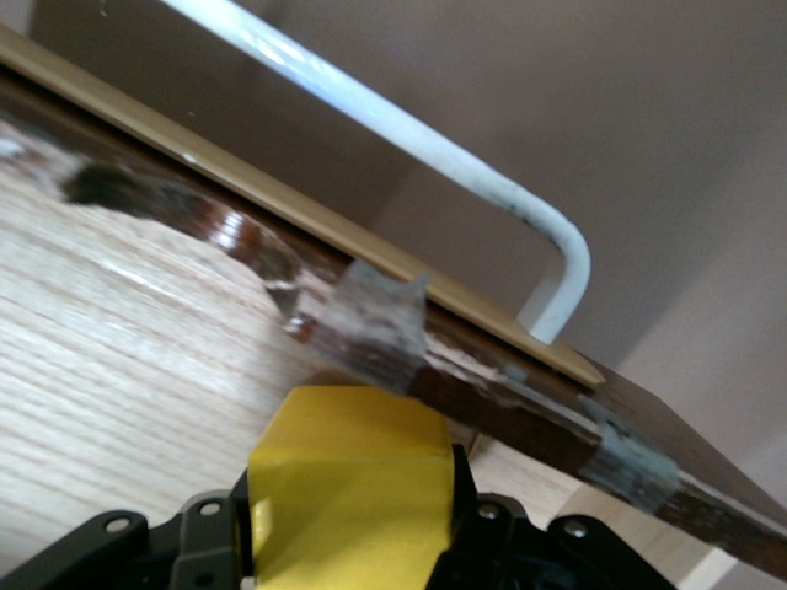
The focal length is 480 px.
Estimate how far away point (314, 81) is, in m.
0.103
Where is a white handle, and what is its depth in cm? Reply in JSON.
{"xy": [553, 301], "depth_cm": 11.7}
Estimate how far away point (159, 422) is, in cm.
16.7
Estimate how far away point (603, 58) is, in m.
0.228
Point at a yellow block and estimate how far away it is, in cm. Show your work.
Position in the image: (351, 466)
Edges: (250, 487), (451, 487)
Size in pixels = 451 - 250 = 201 px
Physical size ≈ 5.0 cm
Distance = focal length × physical size / size in pixels = 480 × 5.0 / 201 = 11.9 cm
